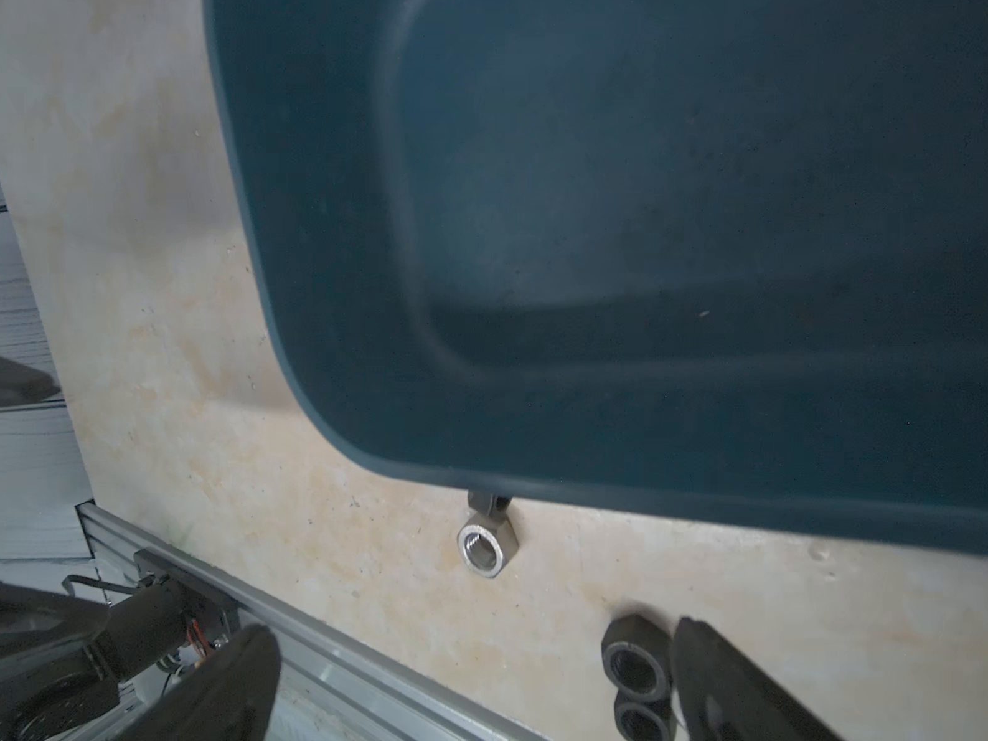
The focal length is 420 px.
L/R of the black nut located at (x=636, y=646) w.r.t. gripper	Right.
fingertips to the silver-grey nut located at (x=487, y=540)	0.099 metres.
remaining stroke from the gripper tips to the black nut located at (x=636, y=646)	0.037 metres.
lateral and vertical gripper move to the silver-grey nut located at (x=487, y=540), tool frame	Right: 0.003 metres, down: 0.055 metres.
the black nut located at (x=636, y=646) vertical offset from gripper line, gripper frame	Down: 0.059 metres.
